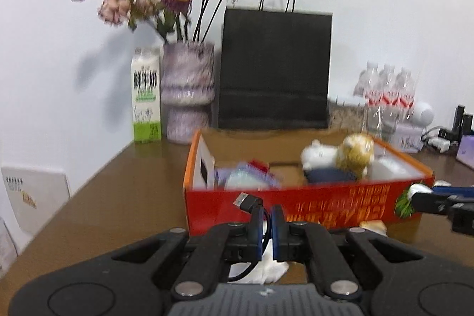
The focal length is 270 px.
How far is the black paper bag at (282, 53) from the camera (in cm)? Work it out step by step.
Actual span ≈ 25.6 cm
Edge pixels: (220, 51), (330, 56)
Span in the image = sqrt((330 - 220)^2 + (56 - 51)^2) = 110 px
Distance from the camera = focal length * actual span / span in the image = 270 * 25.6 / 110 = 62.8 cm
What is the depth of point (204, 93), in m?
0.602
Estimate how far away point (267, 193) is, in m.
0.274
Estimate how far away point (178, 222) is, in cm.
32.1
